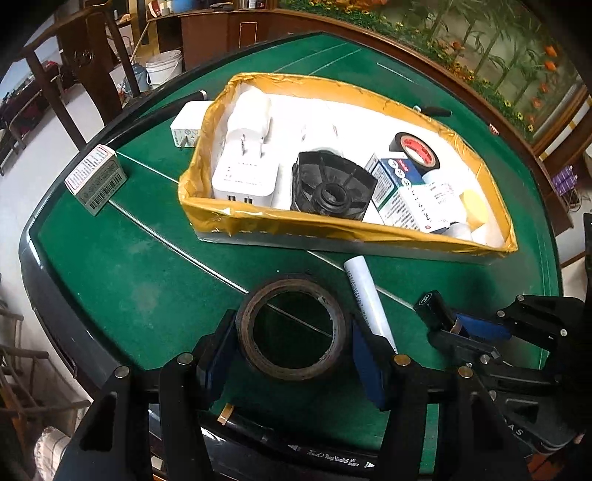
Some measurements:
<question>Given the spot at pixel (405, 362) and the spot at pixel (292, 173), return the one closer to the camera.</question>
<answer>The spot at pixel (405, 362) is closer.</answer>
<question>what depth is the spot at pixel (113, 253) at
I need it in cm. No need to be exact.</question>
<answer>Roughly 12 centimeters from the viewpoint.</answer>
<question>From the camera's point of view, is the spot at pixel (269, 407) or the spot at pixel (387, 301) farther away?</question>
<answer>The spot at pixel (387, 301) lies farther out.</answer>
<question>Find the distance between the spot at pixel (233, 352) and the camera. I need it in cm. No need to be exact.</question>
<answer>Roughly 10 centimeters.</answer>
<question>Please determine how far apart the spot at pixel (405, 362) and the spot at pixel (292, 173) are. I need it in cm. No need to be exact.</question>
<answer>They're about 13 centimeters apart.</answer>
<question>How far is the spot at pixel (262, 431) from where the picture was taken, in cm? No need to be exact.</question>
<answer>It's roughly 9 centimeters from the lens.</answer>
